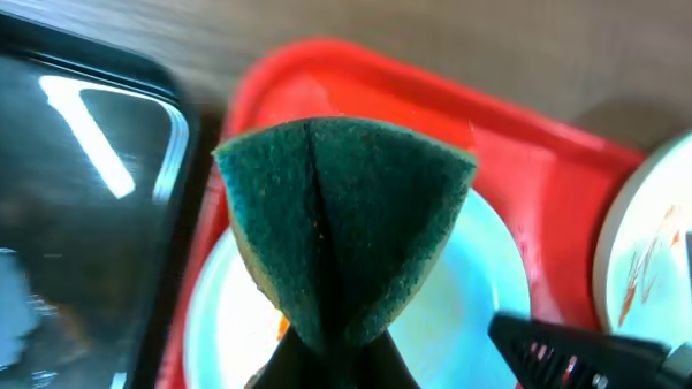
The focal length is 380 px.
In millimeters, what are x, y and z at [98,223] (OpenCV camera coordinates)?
(-122, 14, 180)

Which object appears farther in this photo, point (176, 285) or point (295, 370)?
point (176, 285)

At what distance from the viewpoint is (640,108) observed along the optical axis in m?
0.261

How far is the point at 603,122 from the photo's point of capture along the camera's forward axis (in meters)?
0.253

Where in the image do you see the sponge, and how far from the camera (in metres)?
(344, 224), 0.076 metres

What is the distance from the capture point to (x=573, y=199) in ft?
0.812

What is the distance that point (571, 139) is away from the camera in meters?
0.228

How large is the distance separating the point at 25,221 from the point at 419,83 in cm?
20.9

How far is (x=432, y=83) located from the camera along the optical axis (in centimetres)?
20.6

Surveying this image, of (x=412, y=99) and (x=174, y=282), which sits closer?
(x=174, y=282)

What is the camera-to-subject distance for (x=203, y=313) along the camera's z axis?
0.185 metres

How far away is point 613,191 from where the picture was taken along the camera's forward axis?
0.255 m

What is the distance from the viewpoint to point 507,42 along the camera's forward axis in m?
0.233

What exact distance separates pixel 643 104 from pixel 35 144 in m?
0.367

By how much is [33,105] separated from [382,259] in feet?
0.622

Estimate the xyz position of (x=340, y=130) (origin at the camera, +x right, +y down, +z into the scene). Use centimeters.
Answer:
(-0.1, -1.4, 8.1)

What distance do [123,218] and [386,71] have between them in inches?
6.08

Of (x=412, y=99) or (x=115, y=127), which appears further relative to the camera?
(x=412, y=99)
